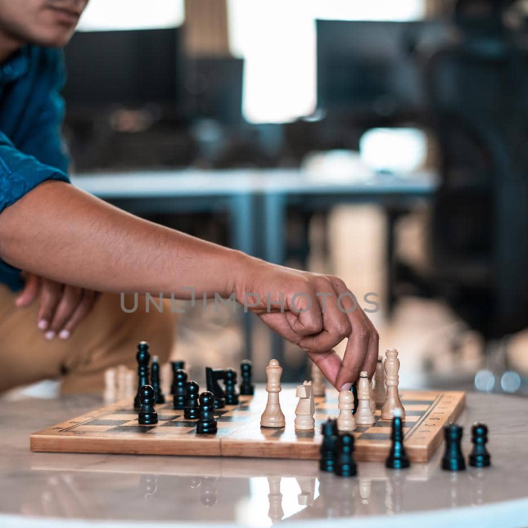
Q: Given 0.76 m, is the wooden chessboard at column 249, row 432 nearer the camera than that? (yes/no)
A: No.
Q: What distance separates the black chess piece at column 142, row 370 from the camera in m?
A: Estimated at 1.73 m.
Q: Estimate how far from the lens the white marble tabletop at column 223, row 495 is. Measure in m.
A: 1.31 m or so.
Q: How far is the chess piece at column 391, row 387 from me, looking through this camera in m?
A: The depth is 1.59 m.
Q: What's the front-to-back distance from the point at column 59, row 448 to the point at column 63, row 312, relative to the camera in m?
A: Roughly 0.50 m.
Q: Is the gap between the camera and the point at column 189, row 273 smaller than 2.6 m? (yes/no)
A: Yes.
Q: The wooden chessboard at column 249, row 432 and the white marble tabletop at column 223, row 495: distance in m?
A: My estimate is 0.19 m.
